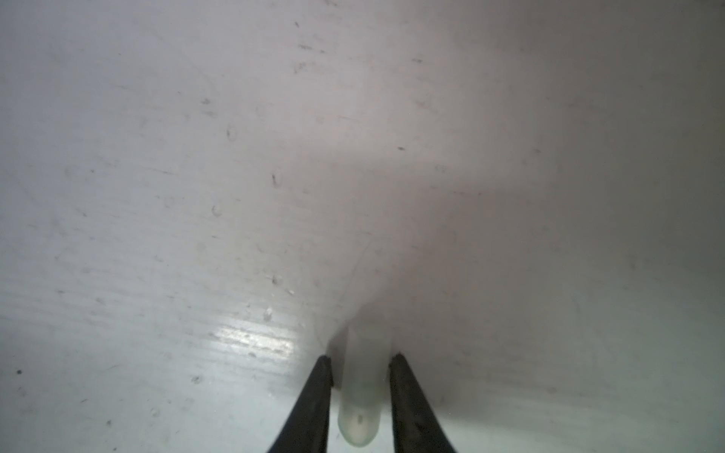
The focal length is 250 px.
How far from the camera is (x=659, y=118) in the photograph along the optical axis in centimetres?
8.4

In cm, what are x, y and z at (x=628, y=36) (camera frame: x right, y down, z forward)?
(8.6, -5.6, 8.2)

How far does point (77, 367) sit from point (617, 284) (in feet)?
0.659

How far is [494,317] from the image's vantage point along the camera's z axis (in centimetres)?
9.4

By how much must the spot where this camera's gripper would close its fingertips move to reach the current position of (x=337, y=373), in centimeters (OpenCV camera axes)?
(-0.8, 0.4, 0.3)

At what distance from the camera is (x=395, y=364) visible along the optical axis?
0.289ft

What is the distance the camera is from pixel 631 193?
8.7cm

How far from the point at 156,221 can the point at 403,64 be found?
0.321 ft

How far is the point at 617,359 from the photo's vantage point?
0.094 meters

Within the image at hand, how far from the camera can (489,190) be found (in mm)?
88

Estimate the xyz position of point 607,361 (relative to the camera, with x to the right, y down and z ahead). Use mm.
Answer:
(91, 48, 94)

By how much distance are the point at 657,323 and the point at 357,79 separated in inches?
5.28

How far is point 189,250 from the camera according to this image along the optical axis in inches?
3.54

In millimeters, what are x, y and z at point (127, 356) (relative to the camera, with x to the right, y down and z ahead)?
(-88, 47, 95)

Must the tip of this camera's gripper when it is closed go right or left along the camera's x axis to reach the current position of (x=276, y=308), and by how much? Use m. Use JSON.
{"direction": "left", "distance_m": 0.030}

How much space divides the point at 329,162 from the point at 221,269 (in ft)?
0.173

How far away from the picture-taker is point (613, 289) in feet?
0.298

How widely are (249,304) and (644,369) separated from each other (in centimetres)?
14.8

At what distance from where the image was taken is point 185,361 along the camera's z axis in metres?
0.095

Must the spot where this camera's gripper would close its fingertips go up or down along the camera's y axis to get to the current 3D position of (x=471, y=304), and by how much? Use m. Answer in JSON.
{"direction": "up", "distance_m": 0.022}

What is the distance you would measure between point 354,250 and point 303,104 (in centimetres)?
4.9

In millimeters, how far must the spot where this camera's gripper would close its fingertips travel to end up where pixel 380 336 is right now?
13
